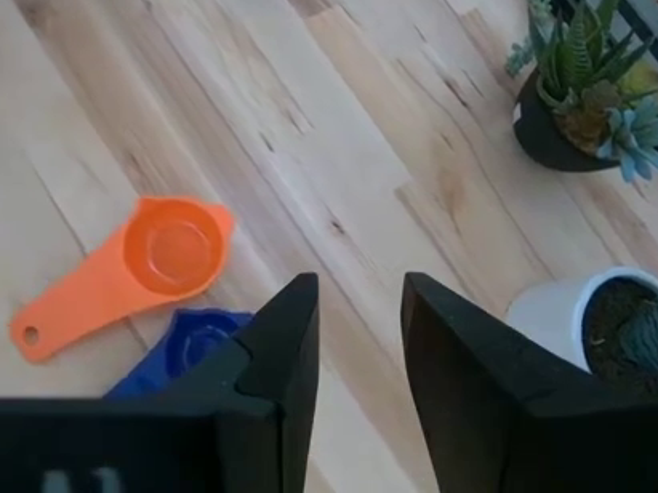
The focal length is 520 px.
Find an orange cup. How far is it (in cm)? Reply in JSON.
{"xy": [156, 263], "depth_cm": 30.6}
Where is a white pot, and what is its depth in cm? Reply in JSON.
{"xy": [548, 309], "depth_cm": 34.2}
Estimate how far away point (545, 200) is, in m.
0.418
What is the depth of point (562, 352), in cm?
31.6
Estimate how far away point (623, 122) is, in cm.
33.9
